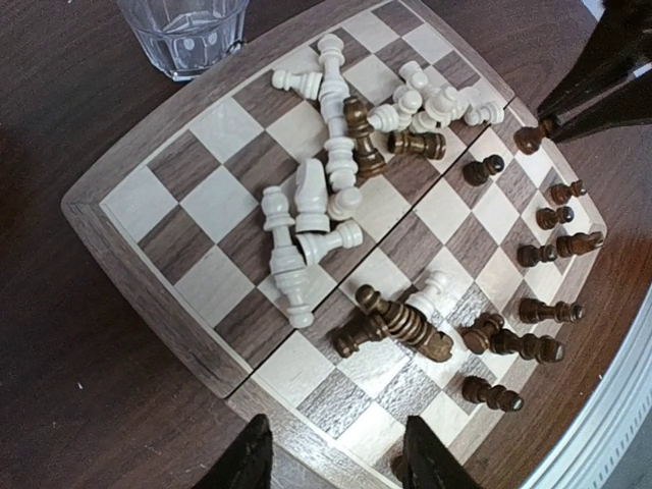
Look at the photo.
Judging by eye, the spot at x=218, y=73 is 175 millimeters from the camera.
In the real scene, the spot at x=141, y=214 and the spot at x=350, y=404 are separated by 149 millimeters, point to point.
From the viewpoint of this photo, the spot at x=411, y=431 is 85 millimeters away.
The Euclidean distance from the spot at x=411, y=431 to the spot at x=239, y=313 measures 107 millimeters.
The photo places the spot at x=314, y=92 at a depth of 175 millimeters.
